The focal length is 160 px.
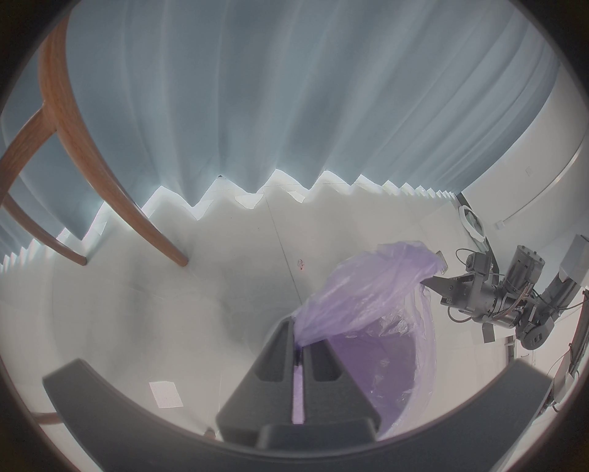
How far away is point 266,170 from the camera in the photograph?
0.435 m

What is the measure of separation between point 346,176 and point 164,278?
695 mm

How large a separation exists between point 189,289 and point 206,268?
66 millimetres

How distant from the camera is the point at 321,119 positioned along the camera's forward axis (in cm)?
34.5

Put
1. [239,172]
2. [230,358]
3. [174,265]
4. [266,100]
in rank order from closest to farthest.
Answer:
[266,100], [230,358], [174,265], [239,172]

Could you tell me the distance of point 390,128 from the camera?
1.312 feet

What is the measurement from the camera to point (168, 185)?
35.7 cm

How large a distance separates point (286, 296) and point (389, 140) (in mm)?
636

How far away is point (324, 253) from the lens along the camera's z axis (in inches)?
18.83

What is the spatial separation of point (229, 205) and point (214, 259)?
0.176 m

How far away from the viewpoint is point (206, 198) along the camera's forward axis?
446mm

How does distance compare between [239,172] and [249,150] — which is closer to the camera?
[249,150]

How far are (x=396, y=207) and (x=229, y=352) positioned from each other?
2.958ft

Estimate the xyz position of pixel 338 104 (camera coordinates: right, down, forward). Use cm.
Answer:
(10.4, -31.3, 30.1)

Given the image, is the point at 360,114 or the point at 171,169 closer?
the point at 171,169

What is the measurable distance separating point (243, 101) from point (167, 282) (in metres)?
0.437

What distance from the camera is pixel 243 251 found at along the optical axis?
0.409 meters

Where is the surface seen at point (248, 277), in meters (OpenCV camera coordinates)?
(-0.115, 0.102, 0.382)

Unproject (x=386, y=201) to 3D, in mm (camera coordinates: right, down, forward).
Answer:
(469, -179, 722)

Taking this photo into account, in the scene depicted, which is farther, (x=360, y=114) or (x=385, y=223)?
(x=385, y=223)

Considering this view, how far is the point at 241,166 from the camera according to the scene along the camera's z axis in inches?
15.27

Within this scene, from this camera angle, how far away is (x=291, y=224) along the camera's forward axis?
0.494 metres

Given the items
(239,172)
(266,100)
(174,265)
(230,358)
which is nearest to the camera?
(266,100)
